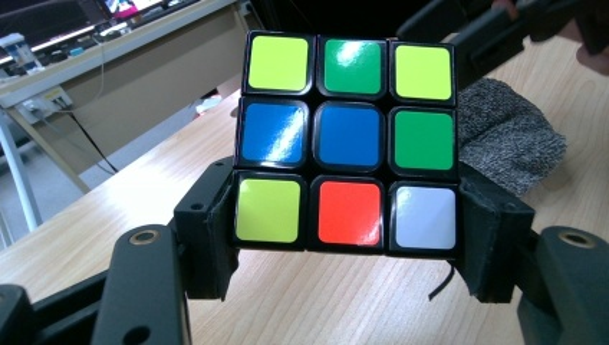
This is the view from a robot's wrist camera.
pixel (x=134, y=187) z distance from camera: 38.9 cm
pixel (x=276, y=295) z distance from camera: 20.6 cm
pixel (x=114, y=183) z distance from camera: 41.3 cm
pixel (x=438, y=327) z distance from camera: 16.1 cm
pixel (x=445, y=263) z distance from camera: 18.7 cm
pixel (x=45, y=312) z distance from camera: 6.0 cm
pixel (x=303, y=213) camera range: 8.2 cm
